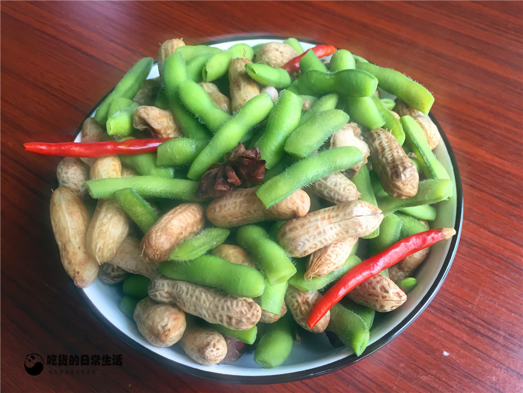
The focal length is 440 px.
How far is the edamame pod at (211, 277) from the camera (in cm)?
17.7
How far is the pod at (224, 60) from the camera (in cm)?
24.1
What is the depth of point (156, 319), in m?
0.169
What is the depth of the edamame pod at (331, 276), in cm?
17.6
